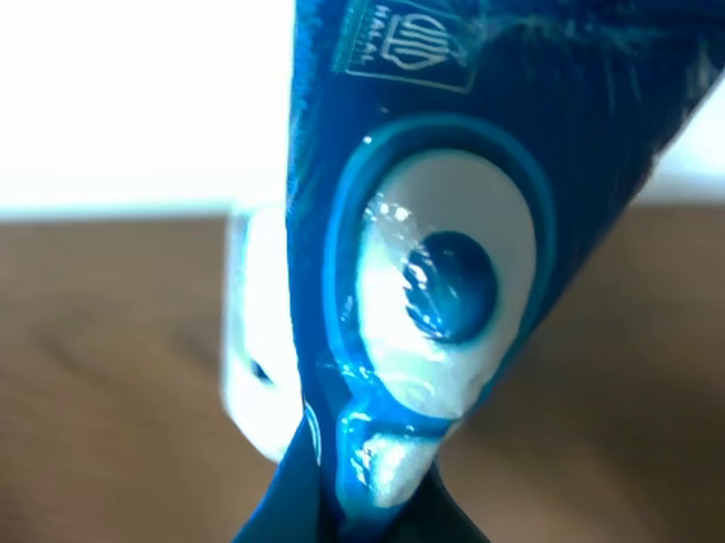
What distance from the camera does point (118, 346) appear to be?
326 mm

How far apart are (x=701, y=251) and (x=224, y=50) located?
0.291m

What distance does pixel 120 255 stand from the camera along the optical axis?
0.363 m

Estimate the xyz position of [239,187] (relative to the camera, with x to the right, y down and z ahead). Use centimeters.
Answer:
(-8.7, -5.9, 34.1)

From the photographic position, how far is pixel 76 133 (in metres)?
0.309

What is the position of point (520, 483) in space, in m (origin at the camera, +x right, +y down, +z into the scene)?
(0.080, 0.108, 0.252)

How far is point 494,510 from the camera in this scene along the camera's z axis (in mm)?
247

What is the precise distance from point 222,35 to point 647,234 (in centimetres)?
26.9

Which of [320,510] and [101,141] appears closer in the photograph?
[320,510]

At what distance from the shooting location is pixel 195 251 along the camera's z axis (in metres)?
0.352

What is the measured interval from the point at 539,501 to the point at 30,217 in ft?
1.396

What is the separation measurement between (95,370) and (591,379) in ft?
1.008

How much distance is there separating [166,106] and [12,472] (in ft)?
0.810

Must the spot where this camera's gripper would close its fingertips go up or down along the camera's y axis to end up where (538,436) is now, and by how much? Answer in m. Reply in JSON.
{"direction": "down", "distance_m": 0.053}

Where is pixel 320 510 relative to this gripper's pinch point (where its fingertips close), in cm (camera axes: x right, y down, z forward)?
(-0.1, -0.5, -3.4)

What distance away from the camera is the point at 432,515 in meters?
0.059

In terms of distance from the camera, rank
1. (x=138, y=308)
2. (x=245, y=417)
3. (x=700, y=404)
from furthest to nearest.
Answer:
1. (x=138, y=308)
2. (x=700, y=404)
3. (x=245, y=417)

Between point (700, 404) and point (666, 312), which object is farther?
point (666, 312)

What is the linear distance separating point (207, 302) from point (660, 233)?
29.2 cm

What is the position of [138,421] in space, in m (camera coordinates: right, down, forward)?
(-0.140, 0.094, 0.299)

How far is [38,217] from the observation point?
393 millimetres

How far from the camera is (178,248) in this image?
356 millimetres

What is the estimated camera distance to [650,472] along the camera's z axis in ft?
0.805

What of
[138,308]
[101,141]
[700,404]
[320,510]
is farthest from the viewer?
[138,308]

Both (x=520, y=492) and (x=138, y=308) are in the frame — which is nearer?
(x=520, y=492)

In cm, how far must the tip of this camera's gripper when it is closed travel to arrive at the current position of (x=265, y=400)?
14.0

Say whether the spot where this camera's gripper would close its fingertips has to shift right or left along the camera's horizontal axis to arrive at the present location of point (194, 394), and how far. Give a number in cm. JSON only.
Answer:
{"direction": "left", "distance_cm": 10.1}
